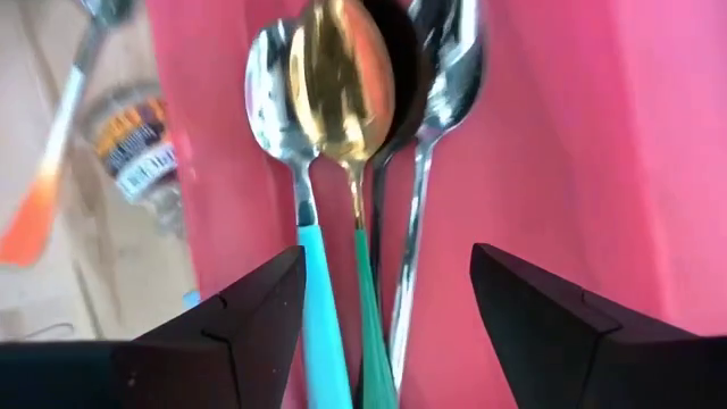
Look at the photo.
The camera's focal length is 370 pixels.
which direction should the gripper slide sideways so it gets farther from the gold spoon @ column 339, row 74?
Right.
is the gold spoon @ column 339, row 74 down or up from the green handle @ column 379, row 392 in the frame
Up.
